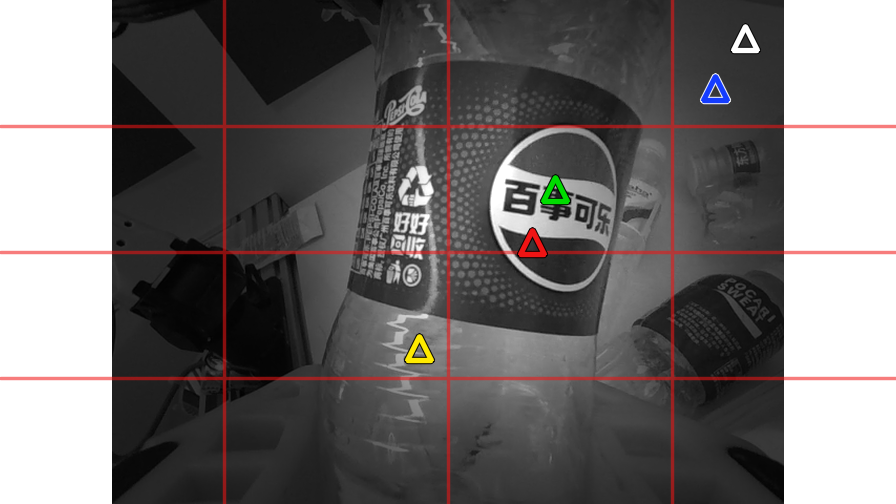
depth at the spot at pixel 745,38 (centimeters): 50.5
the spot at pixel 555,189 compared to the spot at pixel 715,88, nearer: spot at pixel 555,189
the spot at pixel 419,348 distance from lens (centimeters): 6.4
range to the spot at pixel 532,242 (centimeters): 6.5
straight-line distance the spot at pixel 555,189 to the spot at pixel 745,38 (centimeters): 61.8
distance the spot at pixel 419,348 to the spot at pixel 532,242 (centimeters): 2.4
